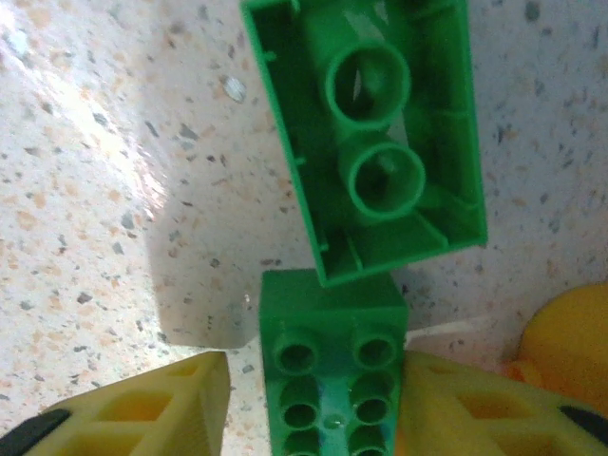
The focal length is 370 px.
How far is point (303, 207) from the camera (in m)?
0.06
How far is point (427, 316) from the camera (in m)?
0.10
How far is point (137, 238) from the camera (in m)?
0.09
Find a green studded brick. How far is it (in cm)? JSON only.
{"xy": [330, 380], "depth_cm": 8.3}
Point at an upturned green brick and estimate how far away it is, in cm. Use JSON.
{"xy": [374, 134], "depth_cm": 6.6}
